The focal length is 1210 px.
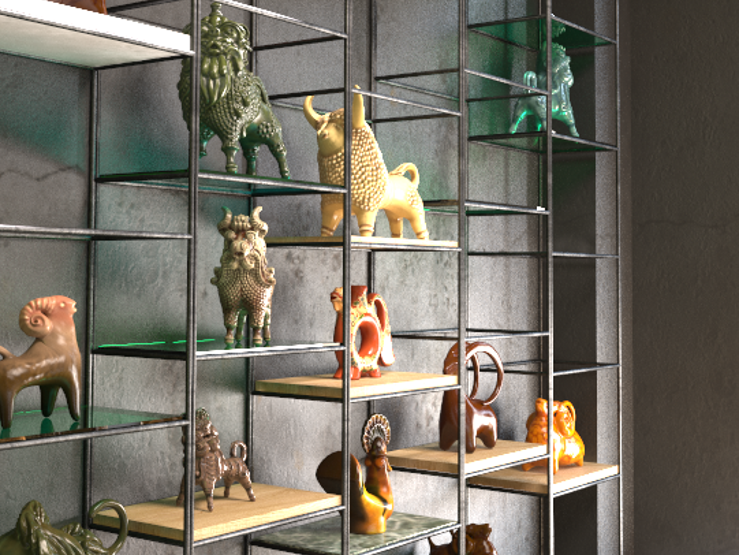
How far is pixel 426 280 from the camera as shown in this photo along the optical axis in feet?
11.2

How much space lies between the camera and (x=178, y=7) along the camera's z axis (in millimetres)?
2542

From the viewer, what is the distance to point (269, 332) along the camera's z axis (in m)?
2.54

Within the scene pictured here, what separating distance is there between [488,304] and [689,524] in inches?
41.1

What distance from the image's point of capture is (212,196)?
2.64 metres

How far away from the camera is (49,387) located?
2094 millimetres

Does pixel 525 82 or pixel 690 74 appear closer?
pixel 525 82

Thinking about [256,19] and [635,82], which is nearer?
[256,19]

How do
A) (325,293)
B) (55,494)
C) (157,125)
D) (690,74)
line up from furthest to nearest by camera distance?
1. (690,74)
2. (325,293)
3. (157,125)
4. (55,494)

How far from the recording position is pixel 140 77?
2448 mm

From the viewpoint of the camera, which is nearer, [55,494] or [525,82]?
[55,494]

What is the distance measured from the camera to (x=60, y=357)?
2.04 metres

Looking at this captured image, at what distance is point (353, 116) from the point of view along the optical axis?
8.94 ft

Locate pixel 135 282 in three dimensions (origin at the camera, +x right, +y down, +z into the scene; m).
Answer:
(-0.48, 0.01, 2.45)

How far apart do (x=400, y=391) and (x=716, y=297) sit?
1615 mm

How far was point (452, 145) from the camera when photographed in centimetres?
353

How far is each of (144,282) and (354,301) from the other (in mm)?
586

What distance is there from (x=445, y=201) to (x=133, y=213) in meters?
0.92

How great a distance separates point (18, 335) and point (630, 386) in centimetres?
249

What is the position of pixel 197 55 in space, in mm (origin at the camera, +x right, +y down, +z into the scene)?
(-317, -409, 2194)

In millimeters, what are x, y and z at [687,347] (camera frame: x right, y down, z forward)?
(1032, 225, 4068)

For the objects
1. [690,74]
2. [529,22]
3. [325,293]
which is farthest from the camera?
[690,74]

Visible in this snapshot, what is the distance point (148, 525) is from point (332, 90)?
39.5 inches
